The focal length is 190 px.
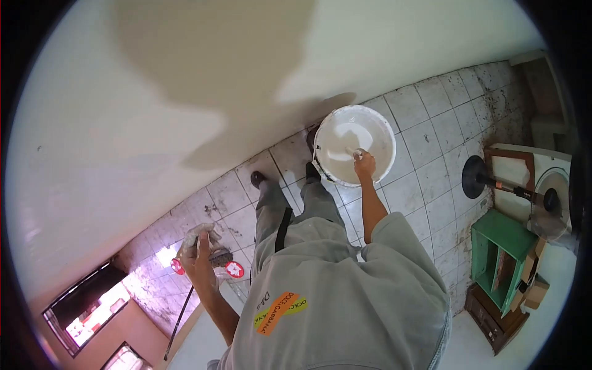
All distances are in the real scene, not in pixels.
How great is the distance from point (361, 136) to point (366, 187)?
30.7 cm

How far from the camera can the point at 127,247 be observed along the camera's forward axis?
1849 millimetres

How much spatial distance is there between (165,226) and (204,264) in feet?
5.969

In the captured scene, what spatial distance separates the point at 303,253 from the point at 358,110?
1.678 feet

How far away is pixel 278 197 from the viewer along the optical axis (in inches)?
39.83

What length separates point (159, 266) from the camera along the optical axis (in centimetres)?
182.0

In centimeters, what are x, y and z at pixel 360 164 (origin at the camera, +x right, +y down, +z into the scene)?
(21.3, -9.4, 60.1)

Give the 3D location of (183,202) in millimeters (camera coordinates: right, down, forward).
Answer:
(-1036, 93, 1528)

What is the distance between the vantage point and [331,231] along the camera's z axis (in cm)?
46.1

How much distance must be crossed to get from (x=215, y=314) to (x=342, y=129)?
74.2 centimetres

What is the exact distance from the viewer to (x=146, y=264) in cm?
194.8

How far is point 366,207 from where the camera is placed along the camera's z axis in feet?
1.552

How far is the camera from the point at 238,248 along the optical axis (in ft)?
5.074

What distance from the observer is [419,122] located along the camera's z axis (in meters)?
1.118

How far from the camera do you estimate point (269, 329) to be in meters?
0.199

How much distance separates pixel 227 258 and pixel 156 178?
1156mm

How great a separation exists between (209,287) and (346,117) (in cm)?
64.8

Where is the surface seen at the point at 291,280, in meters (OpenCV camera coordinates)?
(-0.008, 0.149, 0.297)
